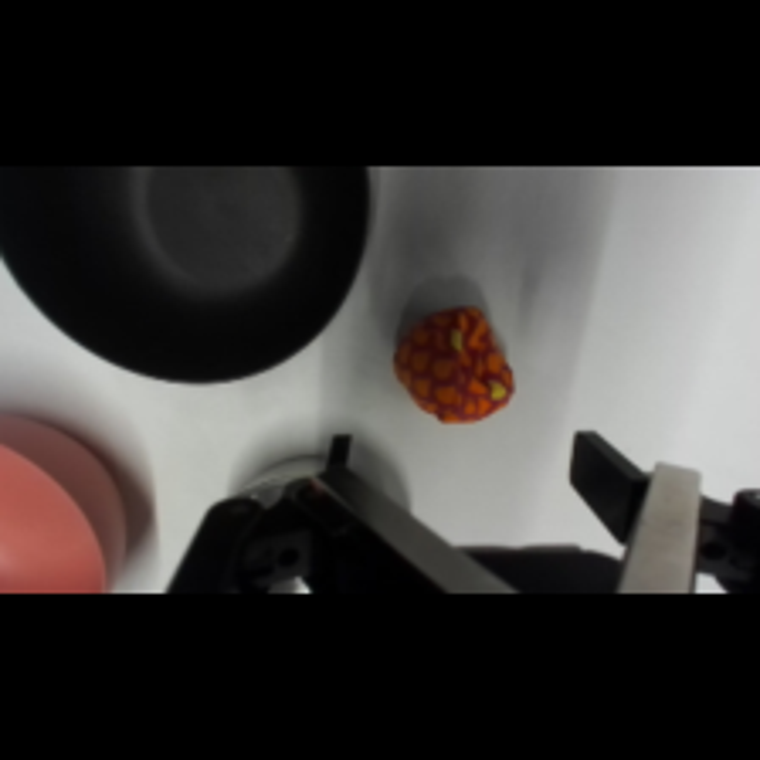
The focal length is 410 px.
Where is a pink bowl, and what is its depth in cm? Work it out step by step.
Location: (89, 486)
Opposite edges: (24, 419), (125, 547)
Span in pixels = √((125 - 24)² + (547 - 419)²) = 163 px
Physical span ≈ 9.8 cm
Depth = focal length × physical span / span in pixels = 410 × 9.8 / 163 = 24.7 cm
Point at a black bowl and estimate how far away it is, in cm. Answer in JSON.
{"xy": [164, 273], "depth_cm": 24.0}
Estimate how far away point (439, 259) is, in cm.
24.4
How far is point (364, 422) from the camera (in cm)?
27.3
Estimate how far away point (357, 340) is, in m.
0.26
